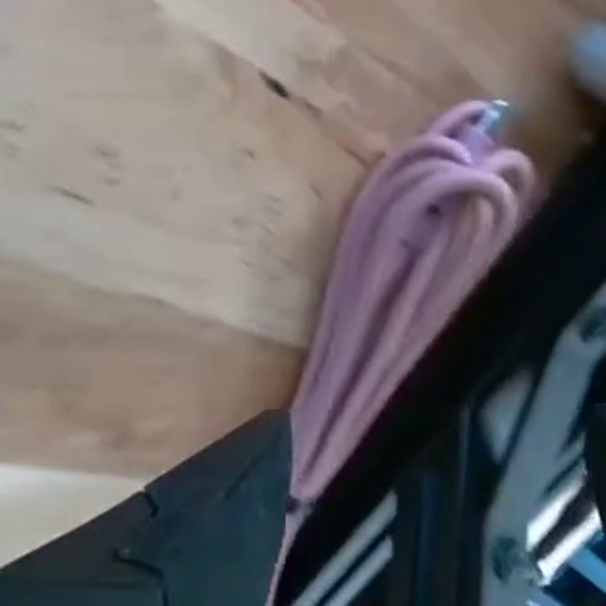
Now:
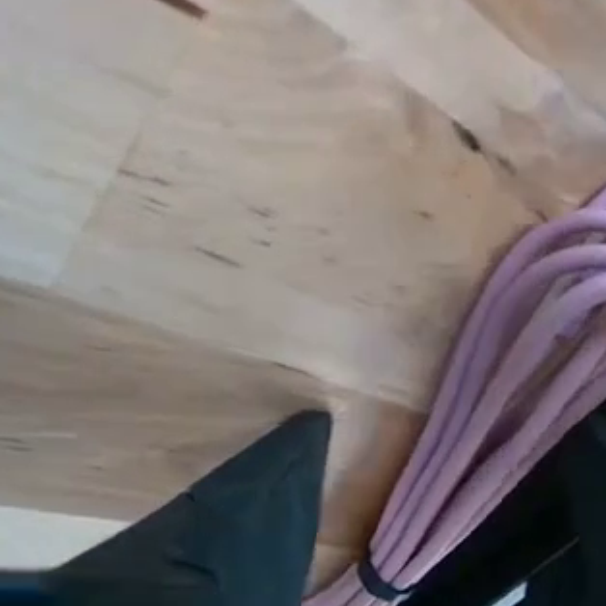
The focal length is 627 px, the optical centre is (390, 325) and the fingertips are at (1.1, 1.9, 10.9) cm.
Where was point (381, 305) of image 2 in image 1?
[228, 238]
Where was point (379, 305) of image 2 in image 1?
[226, 238]
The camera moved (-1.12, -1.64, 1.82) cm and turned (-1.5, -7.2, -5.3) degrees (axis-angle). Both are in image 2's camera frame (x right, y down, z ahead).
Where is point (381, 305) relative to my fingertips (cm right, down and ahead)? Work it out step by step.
Match in image 1: (228, 238)
Lens distortion: small
With the camera's turn undone = (228, 238) rotated by (1.5, 7.2, 5.3) degrees = (318, 213)
Parallax in y = 213 − 305 = -92 px
Pixels from centre = 213 − 325 = -112 px
Depth = (focal length × move down − pixels from centre × move ahead) / parallax = (627 × (-1.64) − (-112) × 1.82) / (-92) = (-1028.28 − (-203.84)) / (-92) = -824.44 / (-92) = 9.0 cm
Right of the camera = (x − centre x) × depth / focal length = (381 − 390) × 9.0 / 627 = -0.1 cm
Down from the camera = (y − centre y) × depth / focal length = (305 − 325) × 9.0 / 627 = -0.3 cm
Offset = (right, down, depth) − fingertips = (-0.1, -0.3, 9.0) − (1.1, 1.9, 10.9) = (-1.2, -2.2, -1.9) cm
If I closed now, would that point be between the fingertips? no
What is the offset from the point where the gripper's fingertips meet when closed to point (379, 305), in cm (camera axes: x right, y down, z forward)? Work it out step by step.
Match in image 1: (226, 238)
Lens distortion: small
With the camera's turn undone = (226, 238) rotated by (1.5, 7.2, 5.3) degrees = (317, 213)
Parallax in y = 213 − 305 = -92 px
Pixels from centre = 213 − 325 = -112 px
Depth = (focal length × move down − pixels from centre × move ahead) / parallax = (627 × (-1.64) − (-112) × 1.82) / (-92) = (-1028.28 − (-203.84)) / (-92) = -824.44 / (-92) = 9.0 cm
Right of the camera = (x − centre x) × depth / focal length = (379 − 390) × 9.0 / 627 = -0.2 cm
Down from the camera = (y − centre y) × depth / focal length = (305 − 325) × 9.0 / 627 = -0.3 cm
Offset = (right, down, depth) − fingertips = (-0.2, -0.3, 9.0) − (1.1, 1.9, 10.9) = (-1.3, -2.2, -1.9) cm
If I closed now, would that point be between the fingertips? no
